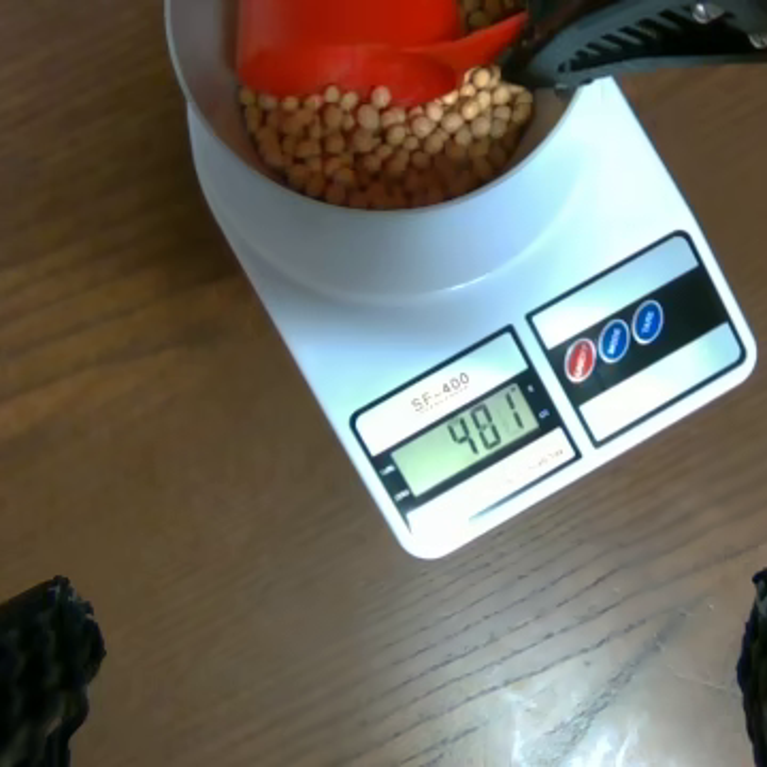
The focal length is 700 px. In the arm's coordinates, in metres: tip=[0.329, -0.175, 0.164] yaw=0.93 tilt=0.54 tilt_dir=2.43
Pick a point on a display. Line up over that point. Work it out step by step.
Display: at (495, 422)
Going straight down, the gripper lands at: (400, 516)
Error right in the image ≈ 0.034 m
Error up in the image ≈ 0.034 m
Image right, in the arm's axes = (cos(yaw), sin(yaw)) = (cos(0.93), sin(0.93)) = (0.598, 0.802)
Image up, in the arm's axes = (-sin(yaw), cos(yaw)) = (-0.802, 0.598)
Move = error right · image right + error up · image up = 0.034 · (0.598, 0.802) + 0.034 · (-0.802, 0.598) = (-0.007, 0.048) m
New position = tip + move = (0.329, -0.175) + (-0.007, 0.048) = (0.322, -0.127) m
Distance to move = √((-0.007)² + 0.048²) = 0.049 m
Lined up already (within 0.02 m)? 0.049 ≥ 0.02, so no
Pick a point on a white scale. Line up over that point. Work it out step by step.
White scale: at (510, 322)
Going straight down, the gripper lands at: (400, 516)
Error right in the image ≈ 0.039 m
Error up in the image ≈ 0.070 m
Image right, in the arm's axes = (cos(yaw), sin(yaw)) = (cos(0.93), sin(0.93)) = (0.598, 0.802)
Image up, in the arm's axes = (-sin(yaw), cos(yaw)) = (-0.802, 0.598)
Move = error right · image right + error up · image up = 0.039 · (0.598, 0.802) + 0.070 · (-0.802, 0.598) = (-0.033, 0.073) m
New position = tip + move = (0.329, -0.175) + (-0.033, 0.073) = (0.296, -0.102) m
Distance to move = √((-0.033)² + 0.073²) = 0.080 m
Lined up already (within 0.02 m)? 0.080 ≥ 0.02, so no
